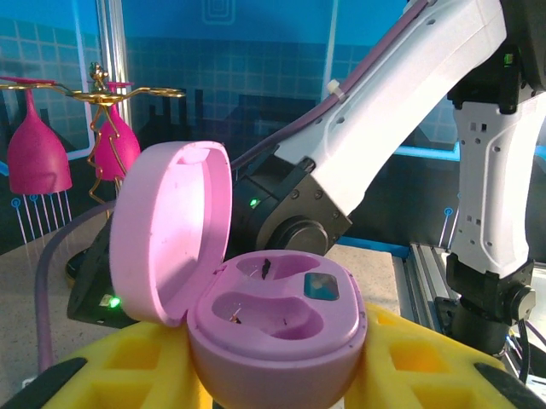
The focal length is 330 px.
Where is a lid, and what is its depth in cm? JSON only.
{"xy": [171, 221], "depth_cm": 9.7}
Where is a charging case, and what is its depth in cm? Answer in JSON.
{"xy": [275, 317], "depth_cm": 8.5}
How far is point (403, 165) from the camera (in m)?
0.697
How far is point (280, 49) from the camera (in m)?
0.691
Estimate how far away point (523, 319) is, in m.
0.388
